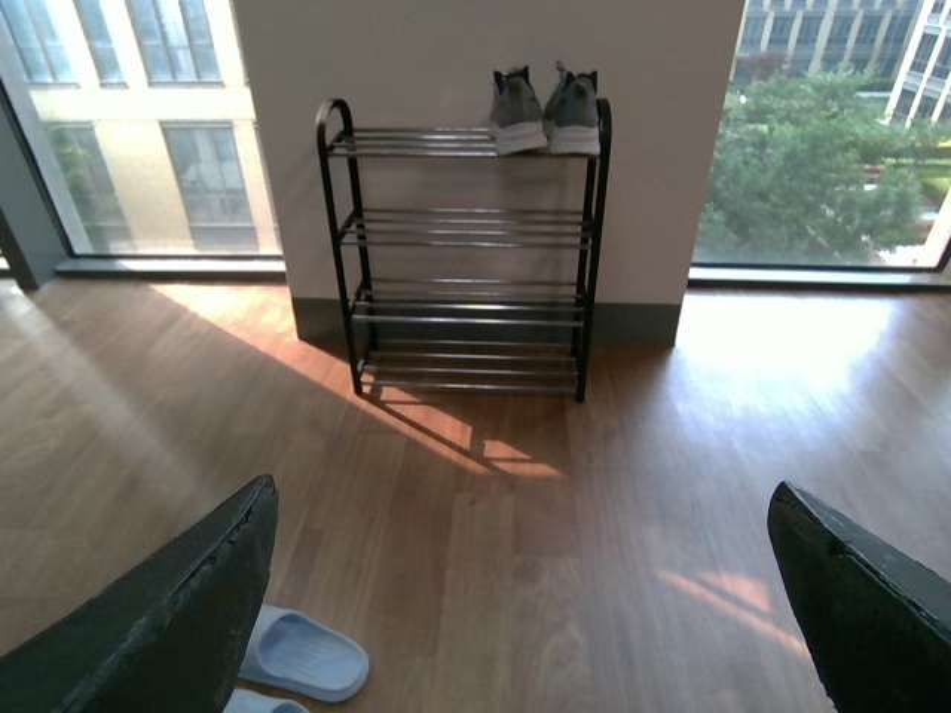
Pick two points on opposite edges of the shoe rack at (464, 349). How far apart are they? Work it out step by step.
Real span ≈ 50.9 cm
Edge pixels: (463, 128), (463, 389)
Apparent span = 389 − 128 = 261 px
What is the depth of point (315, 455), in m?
1.03
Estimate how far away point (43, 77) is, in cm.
150.2
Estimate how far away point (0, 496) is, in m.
0.95
